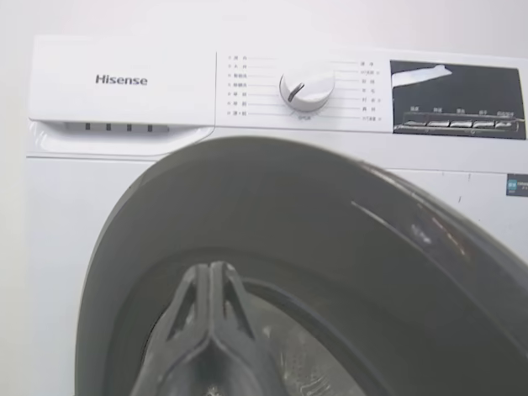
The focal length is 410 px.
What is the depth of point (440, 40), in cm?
103.3
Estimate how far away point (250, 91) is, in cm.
45.4
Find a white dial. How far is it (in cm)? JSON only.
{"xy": [308, 80], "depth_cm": 44.0}
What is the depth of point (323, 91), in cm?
44.2
